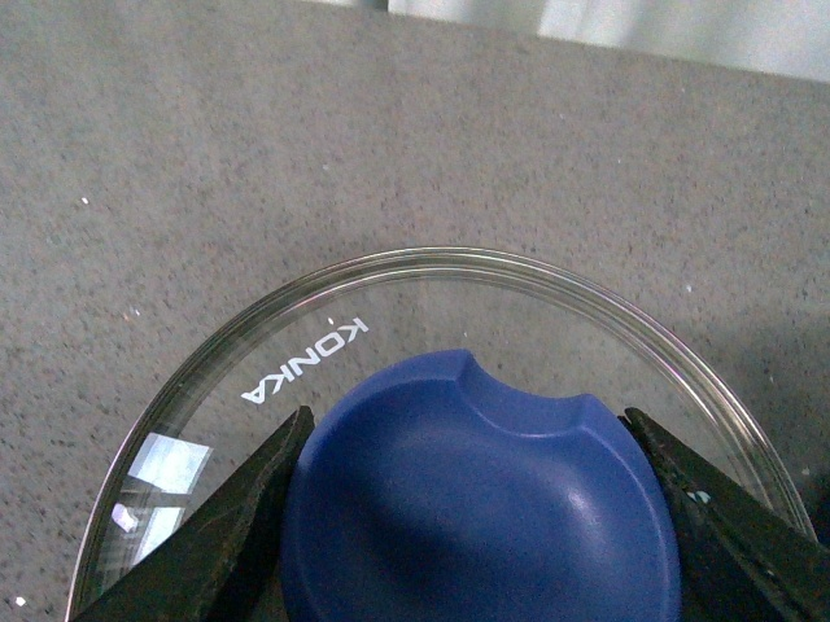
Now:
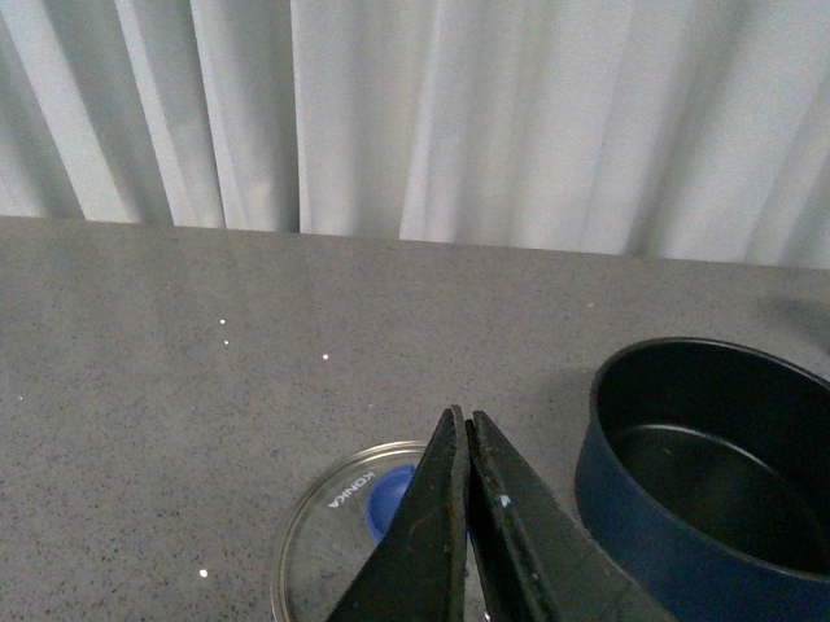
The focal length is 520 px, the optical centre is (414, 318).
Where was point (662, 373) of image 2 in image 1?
out of view
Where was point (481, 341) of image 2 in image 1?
[656, 238]
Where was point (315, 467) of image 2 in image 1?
hidden
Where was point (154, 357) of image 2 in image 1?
[161, 203]
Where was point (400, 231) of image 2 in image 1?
[539, 21]
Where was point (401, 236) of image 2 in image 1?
[541, 30]
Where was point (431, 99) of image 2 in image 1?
out of view
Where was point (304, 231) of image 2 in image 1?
[393, 8]
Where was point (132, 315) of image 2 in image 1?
[141, 129]
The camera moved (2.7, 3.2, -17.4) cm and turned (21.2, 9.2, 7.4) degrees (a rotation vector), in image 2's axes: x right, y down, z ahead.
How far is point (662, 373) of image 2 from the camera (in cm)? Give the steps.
In image 1: out of view, so can't triangulate
Estimated depth ~ 36.6 cm
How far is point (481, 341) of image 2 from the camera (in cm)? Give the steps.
In image 1: (656, 238)
Lens distortion: small
Without the rotation = (656, 238) rotated by (-21.2, -9.2, -7.4) degrees = (561, 408)
Parallax in x = 561 - 481 = 80 px
Pixels from centre = 561 - 414 = 147 px
Depth = (focal length * move right - pixels from centre * move ahead) / parallax = (520 * 2.7 - 147 * (-17.4)) / 80 = (1404 - (-2557.8)) / 80 = 3961.8 / 80 = 49.5 cm
